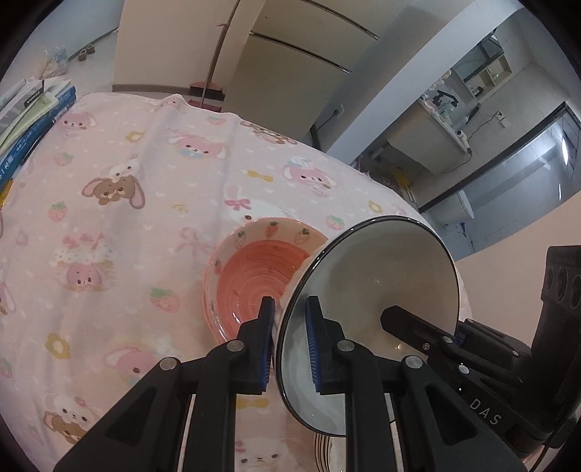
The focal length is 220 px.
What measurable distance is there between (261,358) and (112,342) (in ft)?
0.532

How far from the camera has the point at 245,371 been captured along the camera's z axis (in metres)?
0.070

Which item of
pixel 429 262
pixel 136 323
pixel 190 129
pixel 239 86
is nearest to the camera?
pixel 429 262

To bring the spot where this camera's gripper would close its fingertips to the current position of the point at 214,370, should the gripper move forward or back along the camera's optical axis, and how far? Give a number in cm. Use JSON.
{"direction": "back", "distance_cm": 6.6}

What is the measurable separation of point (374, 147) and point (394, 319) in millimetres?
2156

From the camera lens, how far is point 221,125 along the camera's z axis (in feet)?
0.946

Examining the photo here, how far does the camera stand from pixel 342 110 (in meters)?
1.301

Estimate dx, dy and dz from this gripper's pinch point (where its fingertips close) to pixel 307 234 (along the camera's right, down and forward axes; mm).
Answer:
(17, -45, 78)

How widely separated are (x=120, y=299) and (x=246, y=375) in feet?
0.531

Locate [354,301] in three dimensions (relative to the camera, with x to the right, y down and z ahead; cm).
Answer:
(4.3, 3.8, 14.0)

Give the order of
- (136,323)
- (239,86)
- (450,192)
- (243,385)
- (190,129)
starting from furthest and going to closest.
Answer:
(450,192), (239,86), (190,129), (136,323), (243,385)

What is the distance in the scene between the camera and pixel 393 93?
96.8cm

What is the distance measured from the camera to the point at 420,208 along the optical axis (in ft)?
6.656

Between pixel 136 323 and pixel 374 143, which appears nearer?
pixel 136 323

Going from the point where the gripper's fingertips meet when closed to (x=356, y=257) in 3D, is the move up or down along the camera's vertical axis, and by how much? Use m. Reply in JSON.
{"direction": "up", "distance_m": 0.028}

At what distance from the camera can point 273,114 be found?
1.058 meters

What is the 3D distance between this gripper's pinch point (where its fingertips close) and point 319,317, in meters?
0.034

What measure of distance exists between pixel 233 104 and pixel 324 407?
124.0 cm

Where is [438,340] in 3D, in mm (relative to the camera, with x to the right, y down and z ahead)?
(86, 55, 100)

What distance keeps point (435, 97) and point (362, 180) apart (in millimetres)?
1769

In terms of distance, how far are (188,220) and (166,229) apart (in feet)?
0.085

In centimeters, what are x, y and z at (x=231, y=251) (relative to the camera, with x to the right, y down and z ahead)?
(-4.7, 0.5, 17.4)

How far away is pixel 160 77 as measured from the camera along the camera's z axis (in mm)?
996

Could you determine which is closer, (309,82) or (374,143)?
(309,82)

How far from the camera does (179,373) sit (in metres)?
0.064

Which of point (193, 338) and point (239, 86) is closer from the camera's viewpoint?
point (193, 338)

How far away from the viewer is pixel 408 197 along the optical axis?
2018 mm
